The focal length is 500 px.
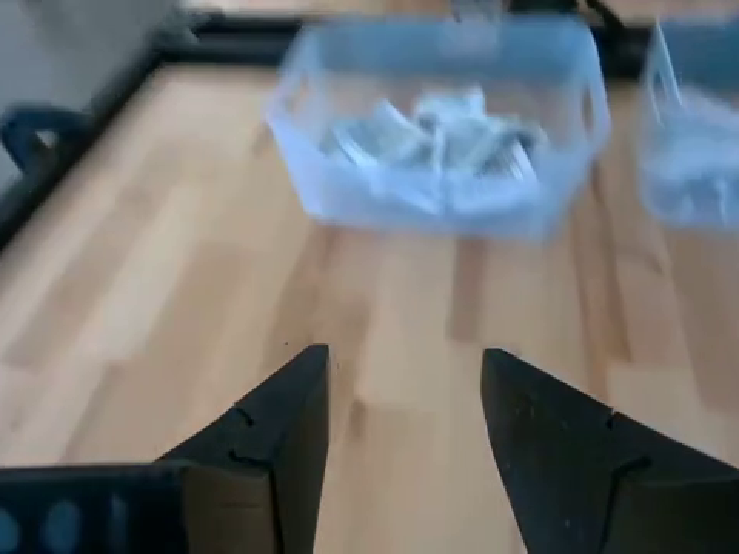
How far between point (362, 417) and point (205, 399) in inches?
3.43

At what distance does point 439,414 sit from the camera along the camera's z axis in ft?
0.84

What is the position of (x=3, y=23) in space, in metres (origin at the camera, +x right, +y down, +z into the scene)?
(-1.921, -1.331, 2.591)

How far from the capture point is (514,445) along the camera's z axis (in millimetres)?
88

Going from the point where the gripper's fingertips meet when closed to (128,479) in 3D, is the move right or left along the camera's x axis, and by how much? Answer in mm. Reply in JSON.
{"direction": "left", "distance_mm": 27}

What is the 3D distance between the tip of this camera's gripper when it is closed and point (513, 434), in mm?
28

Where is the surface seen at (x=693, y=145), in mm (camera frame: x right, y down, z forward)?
(186, -75, 285)

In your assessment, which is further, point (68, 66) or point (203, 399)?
point (68, 66)

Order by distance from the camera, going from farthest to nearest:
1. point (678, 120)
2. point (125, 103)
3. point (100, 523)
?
1. point (125, 103)
2. point (678, 120)
3. point (100, 523)

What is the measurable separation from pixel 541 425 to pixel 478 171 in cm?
28.2

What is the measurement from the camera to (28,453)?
0.26 meters

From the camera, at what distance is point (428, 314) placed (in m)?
0.30

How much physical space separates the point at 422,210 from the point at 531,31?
0.15m

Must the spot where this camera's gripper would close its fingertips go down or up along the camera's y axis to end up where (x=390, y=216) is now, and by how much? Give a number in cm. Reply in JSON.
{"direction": "up", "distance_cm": 6.1}

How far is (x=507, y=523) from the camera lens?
8.78 inches

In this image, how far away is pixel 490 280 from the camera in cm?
30.9

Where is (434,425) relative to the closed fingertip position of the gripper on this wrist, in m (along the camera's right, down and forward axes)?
(0.024, 0.056, 0.145)

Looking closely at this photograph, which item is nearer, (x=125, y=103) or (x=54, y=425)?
(x=54, y=425)

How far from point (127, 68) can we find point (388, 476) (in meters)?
0.45

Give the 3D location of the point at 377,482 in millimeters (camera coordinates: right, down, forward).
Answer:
(4, 99, 238)

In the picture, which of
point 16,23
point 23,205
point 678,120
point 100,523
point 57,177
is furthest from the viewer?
point 16,23

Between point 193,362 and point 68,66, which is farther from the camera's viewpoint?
point 68,66

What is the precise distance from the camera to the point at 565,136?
0.36 metres

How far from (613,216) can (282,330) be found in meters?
0.23

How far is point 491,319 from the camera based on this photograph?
291 mm

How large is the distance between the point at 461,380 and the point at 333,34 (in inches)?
10.48

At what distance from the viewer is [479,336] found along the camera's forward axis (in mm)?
285
